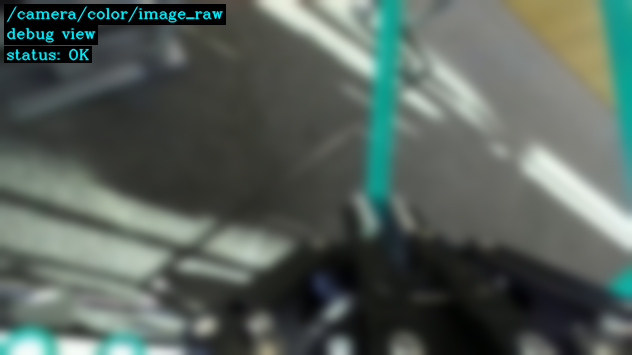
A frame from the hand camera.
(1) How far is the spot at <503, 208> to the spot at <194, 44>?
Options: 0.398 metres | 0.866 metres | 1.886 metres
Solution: 1.886 metres
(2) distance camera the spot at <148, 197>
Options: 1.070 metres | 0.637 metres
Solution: 1.070 metres
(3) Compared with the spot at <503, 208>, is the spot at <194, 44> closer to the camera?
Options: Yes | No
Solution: Yes
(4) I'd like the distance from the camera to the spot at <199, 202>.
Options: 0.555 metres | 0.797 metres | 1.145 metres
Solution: 1.145 metres
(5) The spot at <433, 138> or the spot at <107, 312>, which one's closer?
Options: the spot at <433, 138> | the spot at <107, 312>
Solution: the spot at <107, 312>
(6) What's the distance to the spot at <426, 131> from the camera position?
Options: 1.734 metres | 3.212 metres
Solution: 1.734 metres
